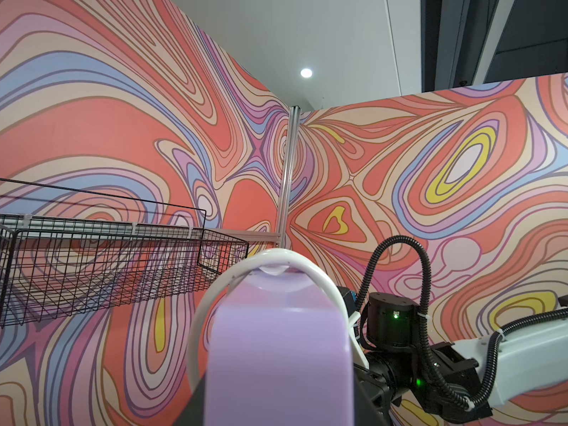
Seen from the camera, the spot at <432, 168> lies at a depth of 741 millimeters.
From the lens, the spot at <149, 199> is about 526 millimeters away.
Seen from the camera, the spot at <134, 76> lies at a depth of 482 millimeters.
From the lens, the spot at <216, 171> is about 691 millimeters away.
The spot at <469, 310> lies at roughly 665 millimeters from the camera.
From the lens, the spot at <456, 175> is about 711 millimeters away.
